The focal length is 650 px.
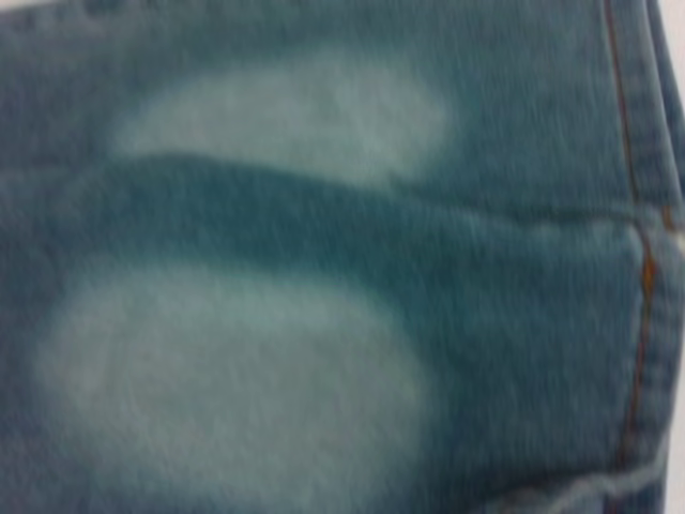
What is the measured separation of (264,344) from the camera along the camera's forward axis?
0.259 metres

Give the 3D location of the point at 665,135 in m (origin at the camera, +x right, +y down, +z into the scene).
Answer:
(0.123, -0.048, 0.255)

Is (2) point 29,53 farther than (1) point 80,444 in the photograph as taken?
Yes

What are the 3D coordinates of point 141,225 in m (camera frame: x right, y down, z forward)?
(-0.088, -0.014, 0.276)

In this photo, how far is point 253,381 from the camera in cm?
25.5

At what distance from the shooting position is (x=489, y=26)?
0.990 ft

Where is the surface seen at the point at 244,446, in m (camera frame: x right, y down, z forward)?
(-0.040, 0.070, 0.245)

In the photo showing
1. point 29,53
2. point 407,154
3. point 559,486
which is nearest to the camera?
point 559,486

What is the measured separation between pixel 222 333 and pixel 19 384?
0.306 feet

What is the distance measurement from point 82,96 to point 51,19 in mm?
70

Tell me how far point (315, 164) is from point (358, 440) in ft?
0.407

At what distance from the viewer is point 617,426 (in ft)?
0.699

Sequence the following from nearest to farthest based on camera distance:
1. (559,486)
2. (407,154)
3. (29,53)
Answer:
(559,486), (407,154), (29,53)

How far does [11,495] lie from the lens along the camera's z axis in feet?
0.853

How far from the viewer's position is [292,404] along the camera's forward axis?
0.809ft

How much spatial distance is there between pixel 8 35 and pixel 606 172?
1.122 ft

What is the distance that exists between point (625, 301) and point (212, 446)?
0.519ft

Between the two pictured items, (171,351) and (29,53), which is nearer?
(171,351)

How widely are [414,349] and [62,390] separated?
150 mm

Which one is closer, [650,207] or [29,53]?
[650,207]

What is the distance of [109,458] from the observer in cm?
25.7

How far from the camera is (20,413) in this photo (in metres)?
0.275

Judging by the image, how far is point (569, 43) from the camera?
28.7 centimetres
